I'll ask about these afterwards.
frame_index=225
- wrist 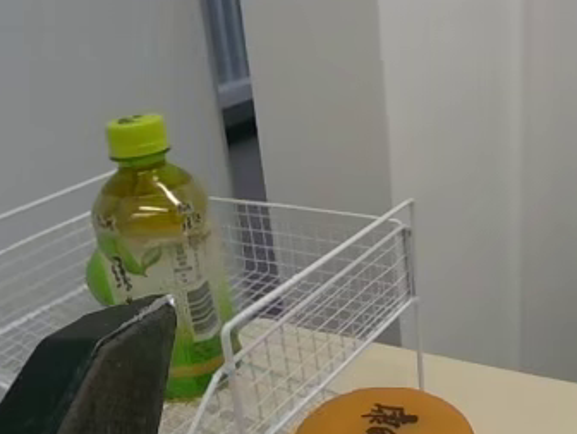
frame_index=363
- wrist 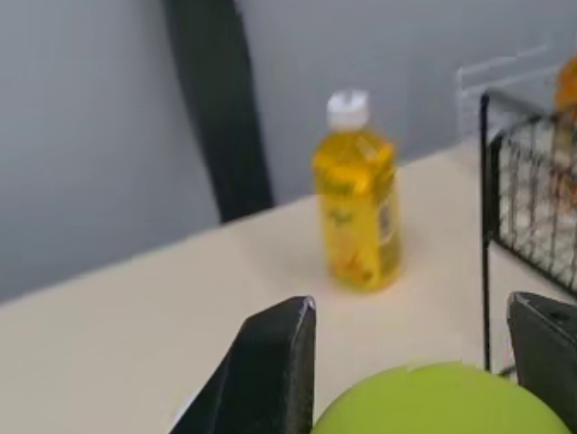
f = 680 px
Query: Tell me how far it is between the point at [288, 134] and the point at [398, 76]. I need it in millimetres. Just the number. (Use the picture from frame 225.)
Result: 170
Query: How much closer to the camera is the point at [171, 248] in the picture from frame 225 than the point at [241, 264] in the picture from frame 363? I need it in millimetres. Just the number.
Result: 261
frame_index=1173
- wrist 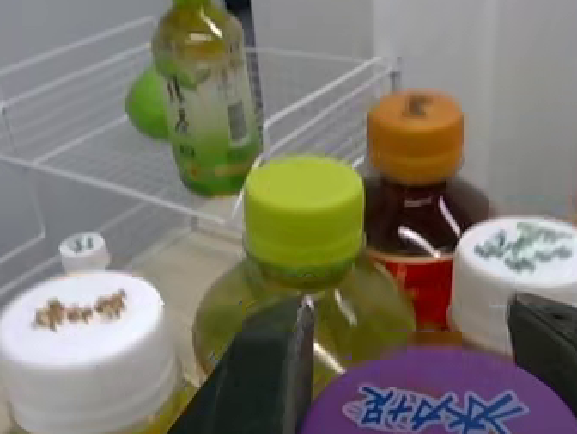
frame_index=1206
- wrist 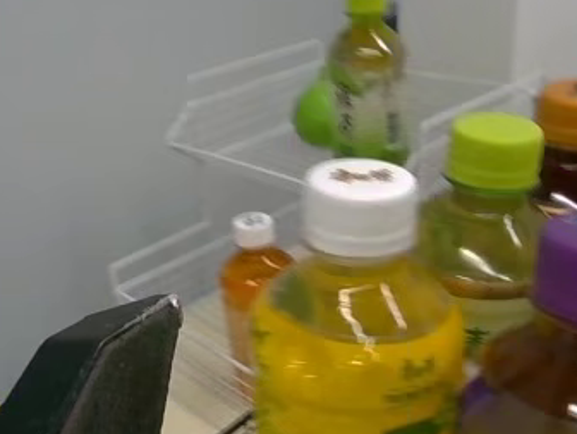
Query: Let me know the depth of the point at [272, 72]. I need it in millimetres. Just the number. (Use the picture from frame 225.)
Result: 872
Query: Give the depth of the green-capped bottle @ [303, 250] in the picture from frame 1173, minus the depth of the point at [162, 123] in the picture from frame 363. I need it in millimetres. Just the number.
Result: -600
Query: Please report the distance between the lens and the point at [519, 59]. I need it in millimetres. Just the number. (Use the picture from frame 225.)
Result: 1106
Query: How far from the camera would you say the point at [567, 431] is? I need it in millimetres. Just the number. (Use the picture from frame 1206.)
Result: 144
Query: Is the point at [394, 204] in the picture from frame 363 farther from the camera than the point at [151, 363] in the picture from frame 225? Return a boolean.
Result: True
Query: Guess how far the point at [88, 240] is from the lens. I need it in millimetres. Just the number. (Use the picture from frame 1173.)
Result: 440
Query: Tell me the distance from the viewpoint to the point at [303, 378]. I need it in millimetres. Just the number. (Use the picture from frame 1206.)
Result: 171
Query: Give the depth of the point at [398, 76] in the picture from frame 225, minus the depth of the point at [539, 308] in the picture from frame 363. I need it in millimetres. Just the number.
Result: 717
